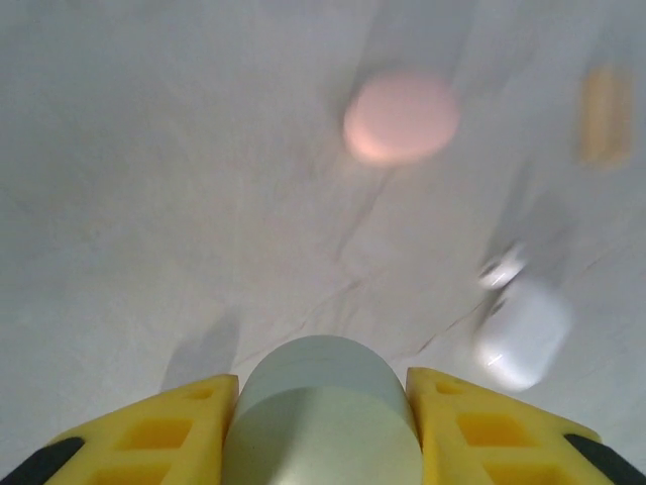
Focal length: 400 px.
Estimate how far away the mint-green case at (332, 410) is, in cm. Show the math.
Physical size ≈ 3.1 cm
Edges: (235, 410), (410, 410)
Size in pixels = 410 - 235 = 175 px
Depth = focal length × physical size / size in pixels = 400 × 3.1 / 175 = 7.1 cm
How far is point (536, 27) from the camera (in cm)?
26.4
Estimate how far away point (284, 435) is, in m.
0.066
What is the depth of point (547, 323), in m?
0.222
